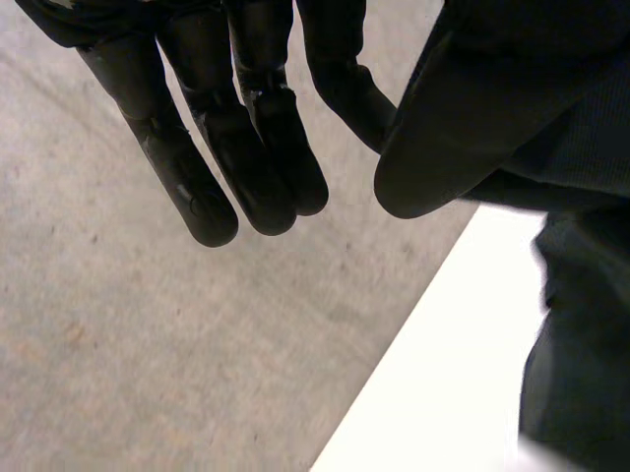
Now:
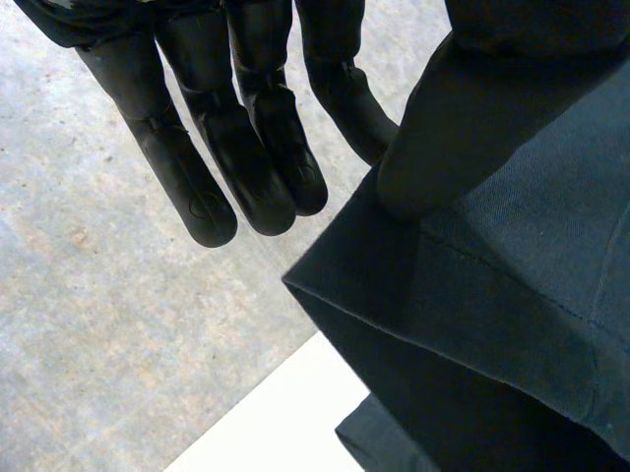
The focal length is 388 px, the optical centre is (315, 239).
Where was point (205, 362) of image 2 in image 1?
[246, 446]
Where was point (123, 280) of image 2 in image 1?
[132, 371]
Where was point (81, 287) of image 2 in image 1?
[86, 390]
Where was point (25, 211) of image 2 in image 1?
[10, 318]
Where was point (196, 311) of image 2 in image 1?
[223, 386]
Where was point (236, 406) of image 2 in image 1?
out of view
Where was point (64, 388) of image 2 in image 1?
out of view
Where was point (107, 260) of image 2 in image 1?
[110, 351]
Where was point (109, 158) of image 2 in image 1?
[94, 239]
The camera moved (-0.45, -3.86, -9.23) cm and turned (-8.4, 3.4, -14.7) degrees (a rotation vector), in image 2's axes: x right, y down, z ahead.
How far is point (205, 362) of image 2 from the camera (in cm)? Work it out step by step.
Match in image 1: (246, 446)
Lens distortion: small
With the camera's turn undone = (246, 446) rotated by (8.4, -3.4, 14.7) degrees = (186, 355)
Shift in x = 186 − 205 = -19 px
Pixels from centre = 186 − 315 = -129 px
Depth = (focal length × move right − pixels from centre × move ahead) / shift = (388 × (-0.45) − (-129) × (-9.23)) / (-19) = (-174.6 − 1190.67) / (-19) = -1365.27 / (-19) = 71.9 cm
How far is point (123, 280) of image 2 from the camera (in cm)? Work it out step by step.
Match in image 1: (132, 371)
Lens distortion: small
With the camera's turn undone = (132, 371) rotated by (8.4, -3.4, 14.7) degrees = (88, 261)
Shift in x = 88 − 123 = -35 px
Pixels from centre = 88 − 315 = -227 px
Depth = (focal length × move right − pixels from centre × move ahead) / shift = (388 × (-0.45) − (-227) × (-9.23)) / (-35) = (-174.6 − 2095.21) / (-35) = -2269.81 / (-35) = 64.9 cm
